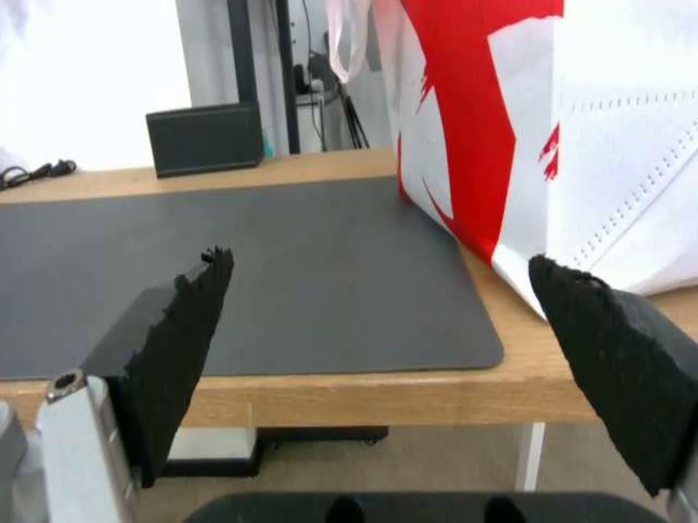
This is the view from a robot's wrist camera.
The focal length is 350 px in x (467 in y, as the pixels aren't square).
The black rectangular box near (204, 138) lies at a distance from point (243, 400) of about 0.61m.
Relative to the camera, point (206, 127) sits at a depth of 0.69m.
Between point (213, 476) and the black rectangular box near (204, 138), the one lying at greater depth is point (213, 476).
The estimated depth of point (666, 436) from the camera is 0.07m.
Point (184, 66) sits 0.81m from the camera.
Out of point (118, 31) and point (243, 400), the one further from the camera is point (118, 31).
